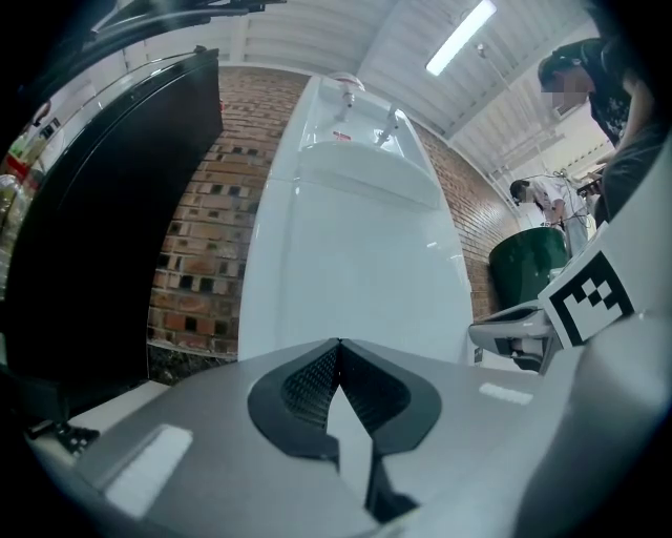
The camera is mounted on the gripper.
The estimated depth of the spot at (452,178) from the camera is 126.8 cm.
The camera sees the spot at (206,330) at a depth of 36.5 cm.
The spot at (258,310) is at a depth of 10.6 cm.
